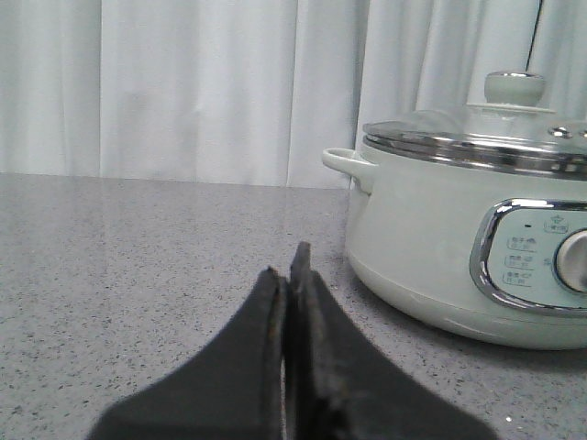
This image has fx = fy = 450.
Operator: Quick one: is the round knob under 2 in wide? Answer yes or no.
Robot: yes
